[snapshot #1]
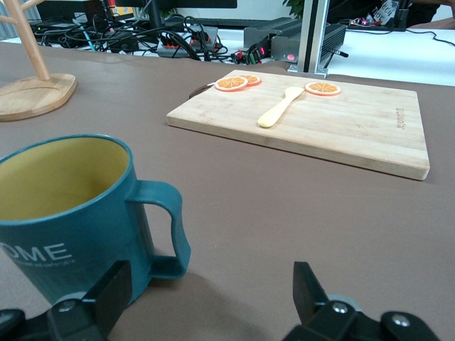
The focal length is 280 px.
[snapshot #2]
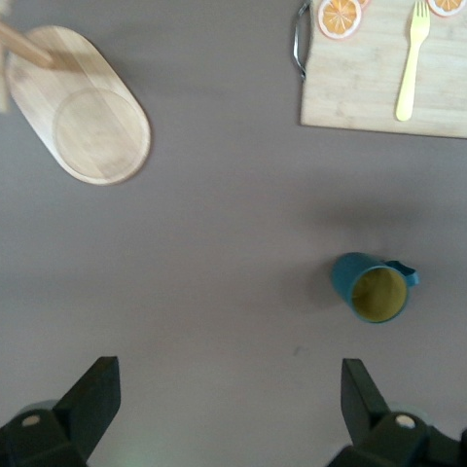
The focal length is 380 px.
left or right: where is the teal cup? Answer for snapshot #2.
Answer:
right
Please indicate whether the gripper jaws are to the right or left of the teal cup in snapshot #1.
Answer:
right
